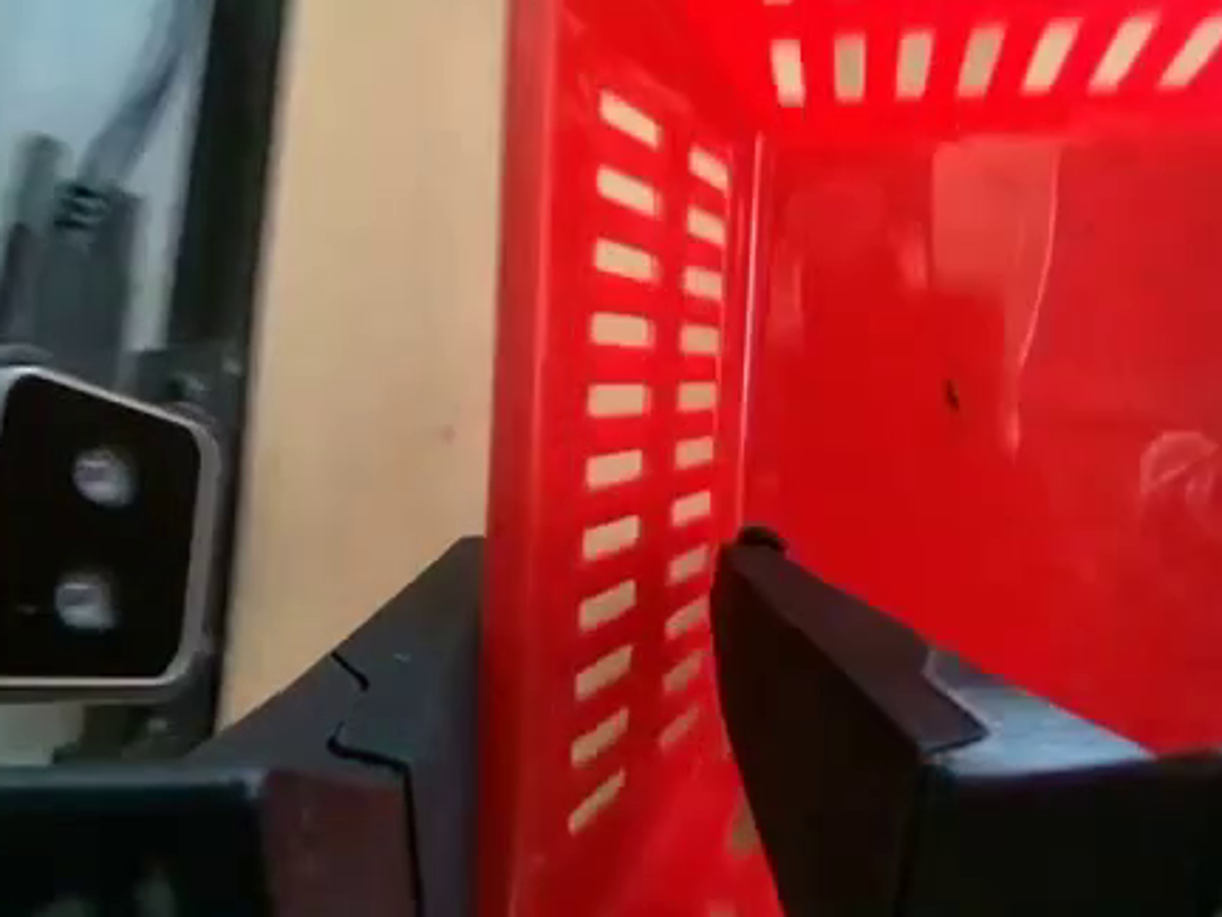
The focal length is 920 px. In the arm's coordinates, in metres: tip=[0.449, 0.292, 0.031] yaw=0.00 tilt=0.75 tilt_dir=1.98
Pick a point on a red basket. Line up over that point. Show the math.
Red basket: pixel (954, 244)
Going straight down, the gripper lands at: (611, 572)
Error right in the image ≈ 0.046 m
Error up in the image ≈ 0.049 m
Image right, in the arm's axes = (cos(yaw), sin(yaw)) = (cos(0.00), sin(0.00)) = (1.000, 0.000)
Image up, in the arm's axes = (-sin(yaw), cos(yaw)) = (0.000, 1.000)
Move = error right × image right + error up × image up = 0.046 × (1.000, 0.000) + 0.049 × (0.000, 1.000) = (0.046, 0.049) m
Goal = tip + move = (0.449, 0.292) + (0.046, 0.049) = (0.495, 0.341) m
Distance to move = √(0.046² + 0.049²) = 0.067 m
Lined up before the move (within 0.02 m)? 0.067 ≥ 0.02, so no
